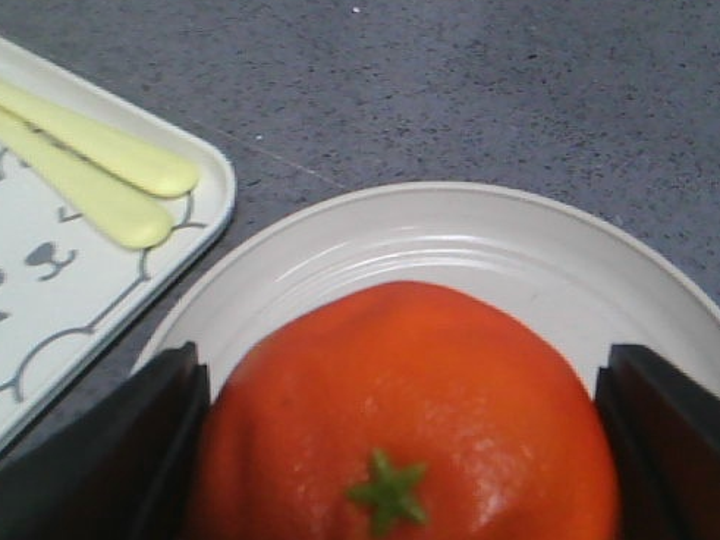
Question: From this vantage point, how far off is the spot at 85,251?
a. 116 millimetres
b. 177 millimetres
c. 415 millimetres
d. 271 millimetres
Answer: d

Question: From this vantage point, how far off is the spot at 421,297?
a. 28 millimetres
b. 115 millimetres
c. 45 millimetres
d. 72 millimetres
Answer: b

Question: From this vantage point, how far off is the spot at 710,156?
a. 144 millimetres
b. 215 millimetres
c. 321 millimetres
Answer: c

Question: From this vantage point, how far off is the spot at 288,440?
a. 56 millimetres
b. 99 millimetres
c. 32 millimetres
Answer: b

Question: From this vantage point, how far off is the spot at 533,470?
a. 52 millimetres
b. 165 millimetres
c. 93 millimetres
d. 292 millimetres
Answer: c

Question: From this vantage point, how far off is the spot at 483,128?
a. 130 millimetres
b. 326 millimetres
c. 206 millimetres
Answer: b

